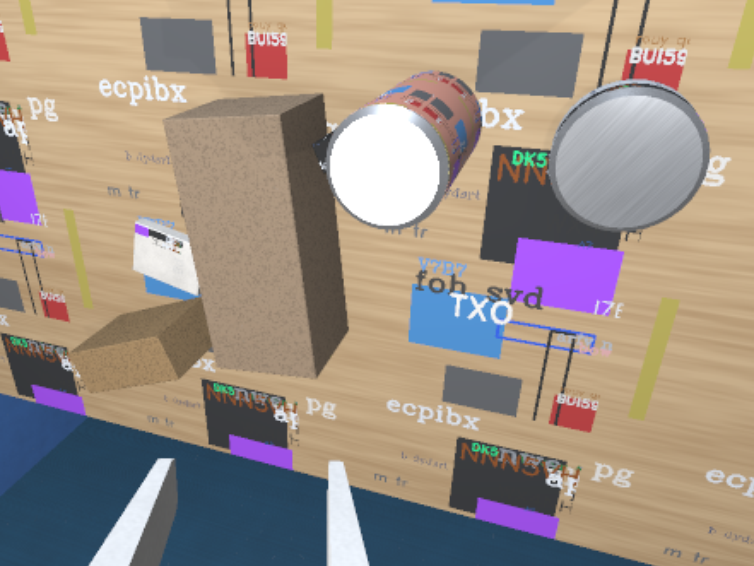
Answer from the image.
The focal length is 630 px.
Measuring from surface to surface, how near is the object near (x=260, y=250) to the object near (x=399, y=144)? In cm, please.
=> 4.3
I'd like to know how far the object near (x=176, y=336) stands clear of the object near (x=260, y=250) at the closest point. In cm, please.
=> 4.2
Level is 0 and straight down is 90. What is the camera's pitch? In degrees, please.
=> 60
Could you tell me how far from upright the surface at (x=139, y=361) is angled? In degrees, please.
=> 90
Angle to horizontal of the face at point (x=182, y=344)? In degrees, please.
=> 90
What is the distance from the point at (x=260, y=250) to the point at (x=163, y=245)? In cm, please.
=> 14.5
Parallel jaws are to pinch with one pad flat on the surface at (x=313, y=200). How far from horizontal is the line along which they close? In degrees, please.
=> 0
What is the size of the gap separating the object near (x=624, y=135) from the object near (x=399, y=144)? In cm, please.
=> 4.5
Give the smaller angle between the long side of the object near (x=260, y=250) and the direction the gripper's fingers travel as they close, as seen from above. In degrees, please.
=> 82
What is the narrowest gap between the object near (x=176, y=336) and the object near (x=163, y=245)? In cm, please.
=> 0.5
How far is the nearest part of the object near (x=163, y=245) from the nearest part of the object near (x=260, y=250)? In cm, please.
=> 3.3
